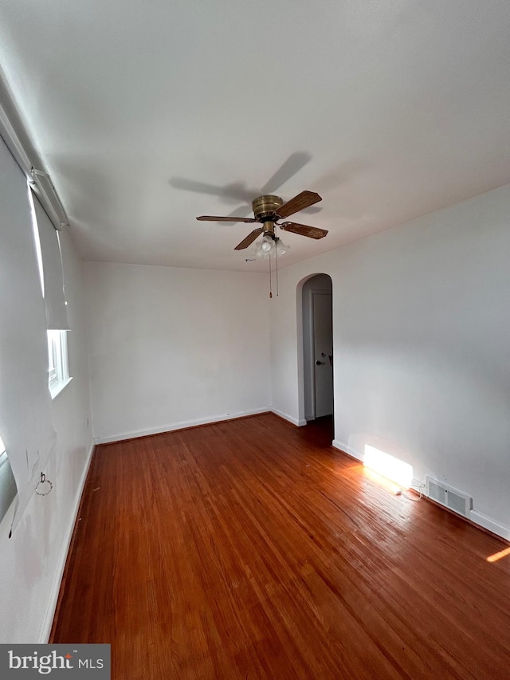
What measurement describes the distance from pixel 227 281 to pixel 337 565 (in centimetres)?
375

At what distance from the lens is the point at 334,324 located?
3.39m

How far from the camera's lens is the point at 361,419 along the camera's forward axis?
307 centimetres

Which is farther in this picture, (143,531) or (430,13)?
(143,531)

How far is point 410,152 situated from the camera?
1.45 m

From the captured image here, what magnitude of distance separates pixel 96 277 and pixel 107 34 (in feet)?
10.6

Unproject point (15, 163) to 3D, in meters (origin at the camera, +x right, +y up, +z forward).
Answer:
(-1.07, 0.79, 1.19)

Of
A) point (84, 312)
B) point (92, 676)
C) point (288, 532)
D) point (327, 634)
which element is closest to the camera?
point (92, 676)

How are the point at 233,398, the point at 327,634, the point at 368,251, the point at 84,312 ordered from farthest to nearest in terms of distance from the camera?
the point at 233,398
the point at 84,312
the point at 368,251
the point at 327,634

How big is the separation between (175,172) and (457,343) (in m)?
2.41

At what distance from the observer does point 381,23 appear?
0.83 m

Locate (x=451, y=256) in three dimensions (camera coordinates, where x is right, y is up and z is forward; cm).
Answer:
(159, 68, 215)

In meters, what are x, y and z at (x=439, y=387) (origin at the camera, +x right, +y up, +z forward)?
(1.59, -0.40, 2.29)

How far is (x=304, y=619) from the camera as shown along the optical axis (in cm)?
143

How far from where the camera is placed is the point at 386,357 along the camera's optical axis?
273cm

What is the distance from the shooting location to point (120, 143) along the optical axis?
52.0 inches

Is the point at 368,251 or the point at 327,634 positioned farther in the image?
the point at 368,251

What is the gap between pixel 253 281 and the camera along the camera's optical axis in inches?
181

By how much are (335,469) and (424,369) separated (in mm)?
1420

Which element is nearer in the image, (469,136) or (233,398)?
(469,136)

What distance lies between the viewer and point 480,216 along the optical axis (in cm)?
197

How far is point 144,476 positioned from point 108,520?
2.15ft

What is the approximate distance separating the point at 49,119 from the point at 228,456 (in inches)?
128
